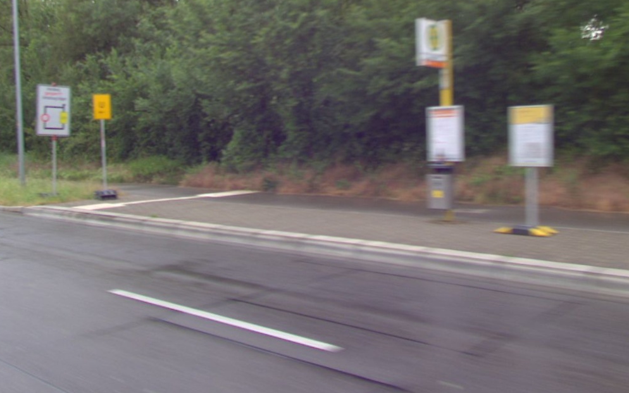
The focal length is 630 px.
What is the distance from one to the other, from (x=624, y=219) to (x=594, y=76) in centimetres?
342

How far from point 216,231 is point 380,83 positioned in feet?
20.9

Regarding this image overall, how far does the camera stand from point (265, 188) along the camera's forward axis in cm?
1742

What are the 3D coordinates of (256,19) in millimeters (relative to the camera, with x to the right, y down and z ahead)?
(-1830, -5438, 19559)

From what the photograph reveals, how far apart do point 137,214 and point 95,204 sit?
3.36m

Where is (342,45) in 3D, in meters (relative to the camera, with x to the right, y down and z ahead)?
(0.81, -4.27, 18.13)

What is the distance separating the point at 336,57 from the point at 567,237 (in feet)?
37.4

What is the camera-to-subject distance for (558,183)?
45.1 ft

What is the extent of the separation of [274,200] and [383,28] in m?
5.43

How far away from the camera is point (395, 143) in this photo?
55.6 feet

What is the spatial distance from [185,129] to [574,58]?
14588 millimetres

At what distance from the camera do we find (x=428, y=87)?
47.3ft

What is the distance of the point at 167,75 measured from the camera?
24.1 metres

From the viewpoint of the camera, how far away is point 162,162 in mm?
23859

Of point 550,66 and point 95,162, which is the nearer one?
point 550,66

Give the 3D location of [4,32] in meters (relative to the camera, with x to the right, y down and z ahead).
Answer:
(-19.78, -10.12, 39.26)

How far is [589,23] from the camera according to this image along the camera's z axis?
14.9 m

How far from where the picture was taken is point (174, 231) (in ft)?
36.2

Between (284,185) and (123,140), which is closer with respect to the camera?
(284,185)

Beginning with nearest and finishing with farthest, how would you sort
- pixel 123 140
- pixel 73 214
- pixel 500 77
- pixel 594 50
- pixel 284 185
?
1. pixel 594 50
2. pixel 73 214
3. pixel 500 77
4. pixel 284 185
5. pixel 123 140

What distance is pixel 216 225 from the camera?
10.8 meters

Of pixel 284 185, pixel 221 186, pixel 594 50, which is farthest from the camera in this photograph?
pixel 221 186

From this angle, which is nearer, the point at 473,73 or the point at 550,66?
the point at 550,66
